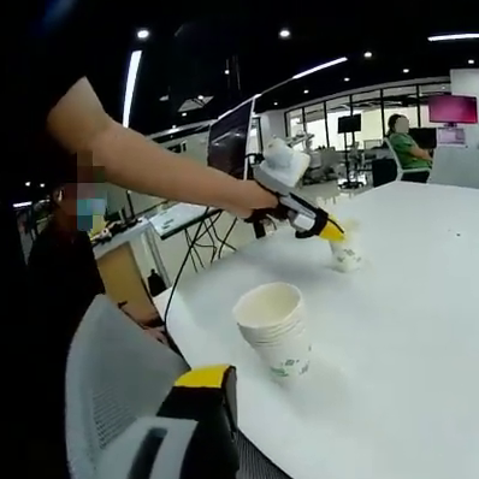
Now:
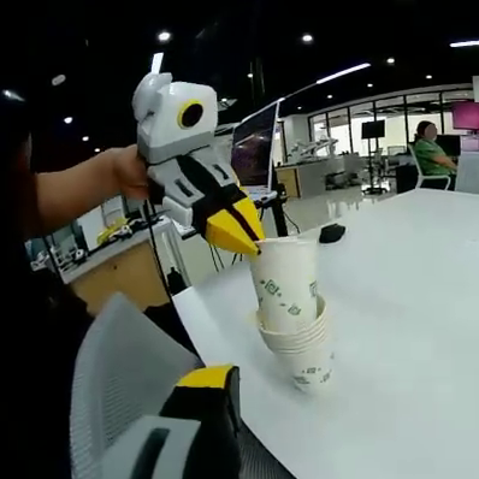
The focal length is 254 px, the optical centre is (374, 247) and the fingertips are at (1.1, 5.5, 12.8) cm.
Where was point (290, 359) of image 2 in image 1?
[268, 351]
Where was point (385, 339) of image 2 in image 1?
[364, 332]
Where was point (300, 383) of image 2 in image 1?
[279, 375]
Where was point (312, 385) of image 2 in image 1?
[291, 378]
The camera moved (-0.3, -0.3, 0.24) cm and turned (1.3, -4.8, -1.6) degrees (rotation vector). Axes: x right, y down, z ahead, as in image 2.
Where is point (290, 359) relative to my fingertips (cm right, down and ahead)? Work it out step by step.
Same point in image 1: (268, 351)
Lens distortion: too large to triangulate
Depth ≈ 21.8 cm
Right of the camera ≈ -8.1 cm
Down from the camera ≈ 10.7 cm
From the fingertips = (right, down, depth) - fingertips = (-8.1, 10.7, 21.8) - (1.1, 5.5, 12.8) = (-9.2, 5.2, 9.0) cm
Would the fingertips close on that exact spot? no
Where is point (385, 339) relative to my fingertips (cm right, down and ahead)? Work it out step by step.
Same point in image 1: (364, 332)
Lens distortion: small
Corrected for the turn = (364, 332) rotated by (-1.3, 4.8, 1.6) degrees = (383, 338)
Shift in x = 383 - 385 = -2 px, too small to triangulate
Depth ≈ 33.1 cm
Right of the camera ≈ 1.5 cm
Down from the camera ≈ 12.6 cm
From the fingertips = (right, down, depth) - fingertips = (1.5, 12.6, 33.1) - (1.1, 5.5, 12.8) = (0.4, 7.1, 20.3) cm
Would the fingertips close on that exact spot? no
